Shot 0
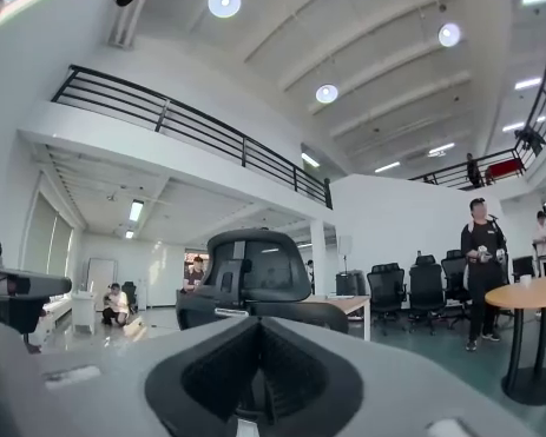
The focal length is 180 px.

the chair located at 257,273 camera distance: 1.4 feet
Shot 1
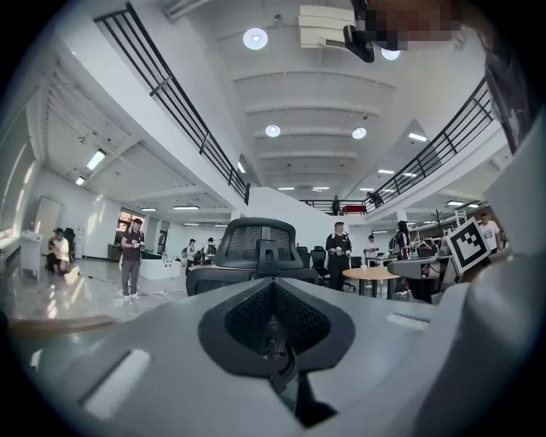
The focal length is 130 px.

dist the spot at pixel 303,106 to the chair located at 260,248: 17.4 feet
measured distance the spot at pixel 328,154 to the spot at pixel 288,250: 22.9 feet
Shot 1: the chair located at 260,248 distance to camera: 1.3 feet
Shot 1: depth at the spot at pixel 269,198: 16.3 feet
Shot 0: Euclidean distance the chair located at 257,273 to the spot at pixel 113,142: 6.9 feet
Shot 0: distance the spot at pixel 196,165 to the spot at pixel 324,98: 10.6 feet
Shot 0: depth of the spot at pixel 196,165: 6.7 feet
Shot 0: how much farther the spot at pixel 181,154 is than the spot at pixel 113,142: 1.9 feet
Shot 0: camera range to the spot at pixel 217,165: 7.5 feet
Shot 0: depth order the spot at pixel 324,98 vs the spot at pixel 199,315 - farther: The spot at pixel 324,98
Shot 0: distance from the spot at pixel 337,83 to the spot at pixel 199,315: 19.3 feet
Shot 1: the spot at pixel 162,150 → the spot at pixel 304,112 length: 15.9 feet
